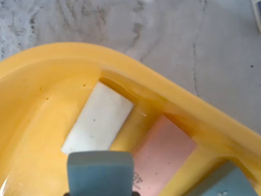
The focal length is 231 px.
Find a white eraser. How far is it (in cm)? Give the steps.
Position in the image: (97, 123)
Endpoints: (79, 115), (115, 137)
Apparent size = √((115 − 79)² + (137 − 115)²) = 42 px
Real size ≈ 2.4 cm
Distance from the camera = focal length × real size ÷ apparent size = 231 × 2.4 ÷ 42 = 13.2 cm
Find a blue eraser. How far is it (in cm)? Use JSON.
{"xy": [99, 175], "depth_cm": 8.2}
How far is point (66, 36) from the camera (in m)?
0.147
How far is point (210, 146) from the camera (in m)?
0.138
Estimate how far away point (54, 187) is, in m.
0.144
